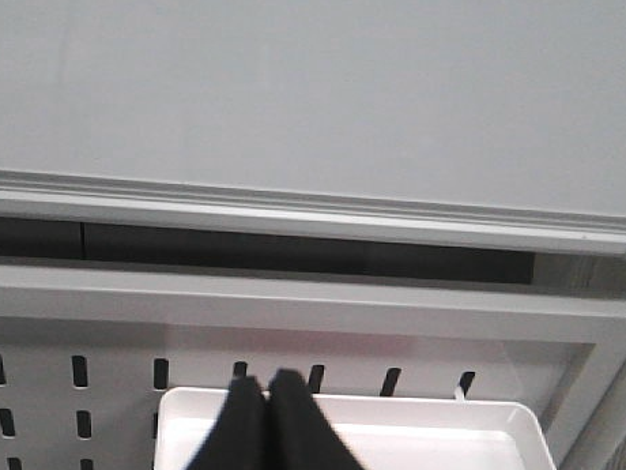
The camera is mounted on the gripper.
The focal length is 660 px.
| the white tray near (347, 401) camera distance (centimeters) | 34.8 |
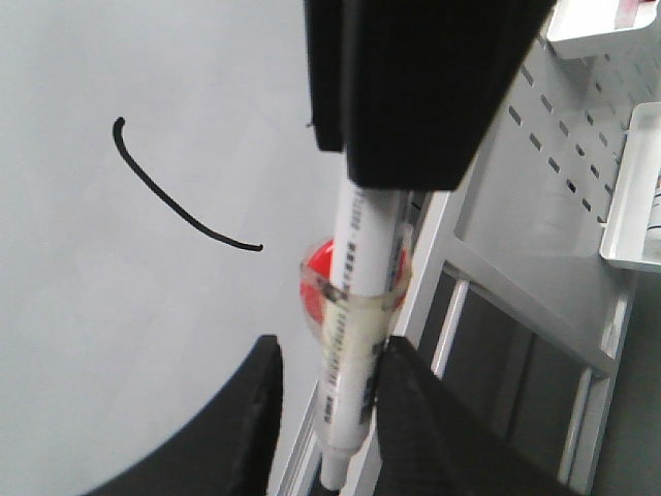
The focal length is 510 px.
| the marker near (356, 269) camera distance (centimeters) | 10.4 |
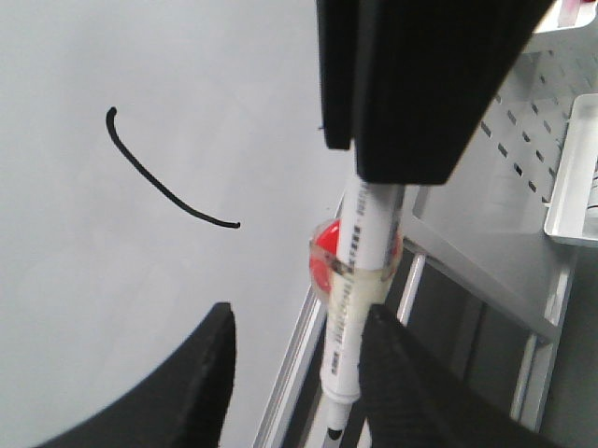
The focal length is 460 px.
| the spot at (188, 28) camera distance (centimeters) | 23.3 |
